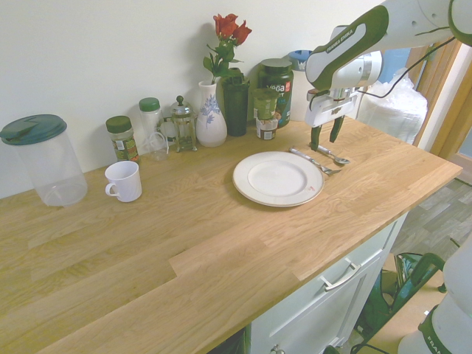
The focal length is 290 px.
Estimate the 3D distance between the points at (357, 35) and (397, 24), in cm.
7.3
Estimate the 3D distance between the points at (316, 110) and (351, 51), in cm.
24.1
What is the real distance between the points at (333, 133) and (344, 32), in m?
0.408
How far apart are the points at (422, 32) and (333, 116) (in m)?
0.393
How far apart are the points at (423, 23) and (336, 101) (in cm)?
36.2
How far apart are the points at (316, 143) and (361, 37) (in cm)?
38.9
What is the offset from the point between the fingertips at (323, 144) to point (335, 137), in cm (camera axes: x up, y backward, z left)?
2.4, -0.2, -3.9
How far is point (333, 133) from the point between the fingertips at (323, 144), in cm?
4.9
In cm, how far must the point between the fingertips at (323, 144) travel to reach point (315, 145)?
5.3
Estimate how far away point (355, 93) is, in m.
0.848
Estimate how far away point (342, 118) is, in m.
0.905
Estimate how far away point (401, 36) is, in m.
0.489
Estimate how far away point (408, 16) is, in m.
0.465
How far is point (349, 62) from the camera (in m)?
0.593
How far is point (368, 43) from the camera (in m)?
0.523
